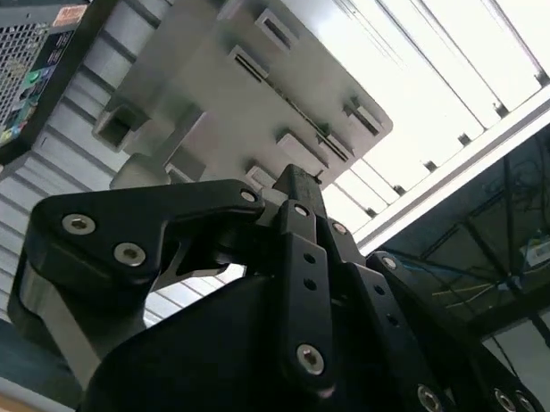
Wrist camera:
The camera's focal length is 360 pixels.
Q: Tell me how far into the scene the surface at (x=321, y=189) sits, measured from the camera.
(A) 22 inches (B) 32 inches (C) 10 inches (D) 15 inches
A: (D)
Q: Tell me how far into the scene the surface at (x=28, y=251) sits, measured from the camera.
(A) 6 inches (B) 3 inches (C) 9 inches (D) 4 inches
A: (B)
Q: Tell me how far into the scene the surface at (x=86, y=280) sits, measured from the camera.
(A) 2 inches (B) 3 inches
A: (B)
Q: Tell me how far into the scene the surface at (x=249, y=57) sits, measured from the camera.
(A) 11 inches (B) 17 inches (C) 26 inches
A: (A)
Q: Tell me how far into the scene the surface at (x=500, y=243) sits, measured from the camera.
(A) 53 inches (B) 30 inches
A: (A)
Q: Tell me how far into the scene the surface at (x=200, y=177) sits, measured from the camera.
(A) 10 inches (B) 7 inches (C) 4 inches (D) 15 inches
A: (D)
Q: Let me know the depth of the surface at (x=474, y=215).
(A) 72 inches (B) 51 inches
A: (B)
